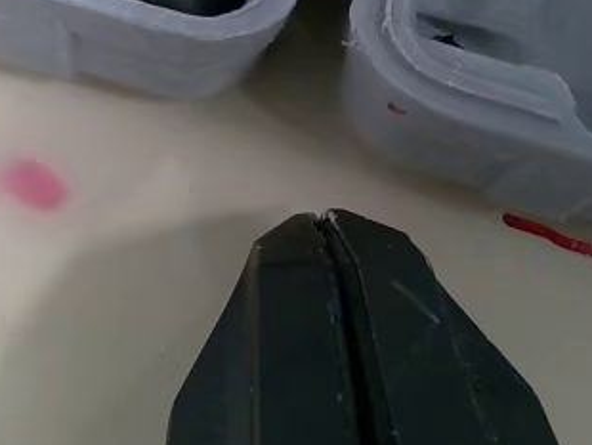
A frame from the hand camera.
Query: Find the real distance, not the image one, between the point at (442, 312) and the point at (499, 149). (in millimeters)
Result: 35mm
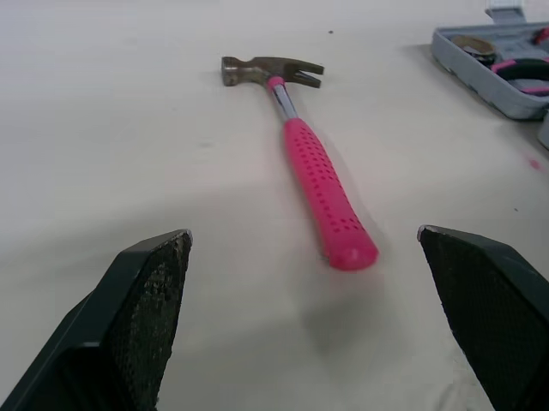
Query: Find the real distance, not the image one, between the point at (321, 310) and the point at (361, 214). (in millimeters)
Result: 57mm
